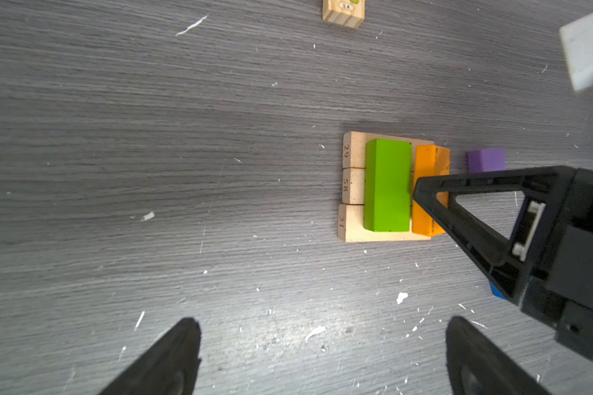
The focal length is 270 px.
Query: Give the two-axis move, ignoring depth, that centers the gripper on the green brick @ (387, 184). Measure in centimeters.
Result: 5.0 to the right, 0.0 up
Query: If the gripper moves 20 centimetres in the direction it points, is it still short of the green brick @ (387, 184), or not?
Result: no
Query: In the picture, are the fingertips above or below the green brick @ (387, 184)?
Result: below
